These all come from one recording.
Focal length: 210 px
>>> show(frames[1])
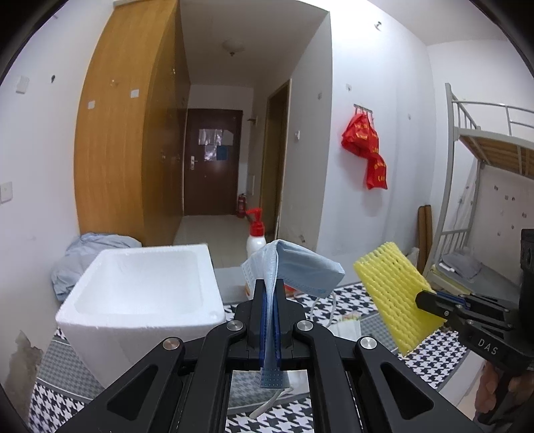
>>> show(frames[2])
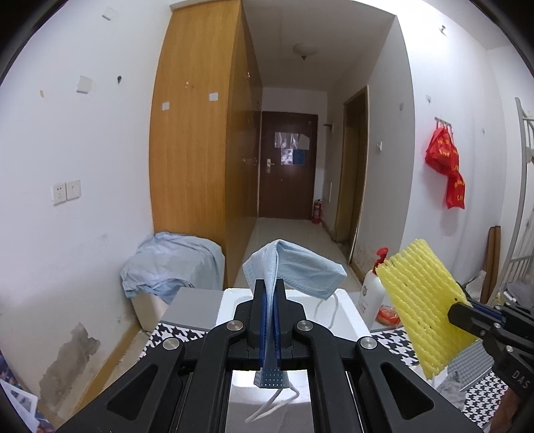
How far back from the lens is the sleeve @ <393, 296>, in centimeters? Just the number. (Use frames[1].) 16.6
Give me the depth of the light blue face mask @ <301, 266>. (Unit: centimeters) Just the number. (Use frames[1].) 15.1
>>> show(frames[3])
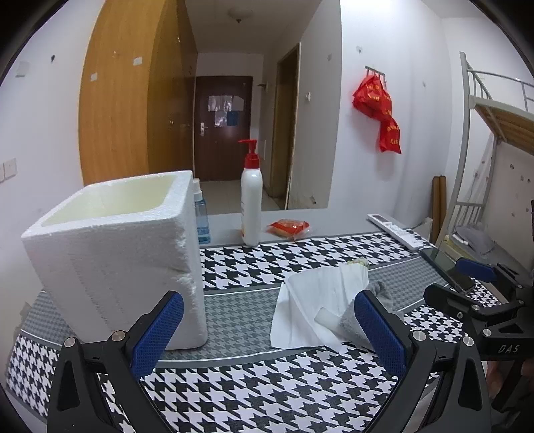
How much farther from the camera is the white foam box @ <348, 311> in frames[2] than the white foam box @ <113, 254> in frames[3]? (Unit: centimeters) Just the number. 12.1
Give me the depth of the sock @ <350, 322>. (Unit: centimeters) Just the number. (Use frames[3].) 21.3
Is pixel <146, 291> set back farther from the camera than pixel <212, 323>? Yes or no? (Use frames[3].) no
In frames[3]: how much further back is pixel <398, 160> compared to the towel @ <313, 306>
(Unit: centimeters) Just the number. 118.8
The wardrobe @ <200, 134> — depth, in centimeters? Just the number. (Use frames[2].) 119.0
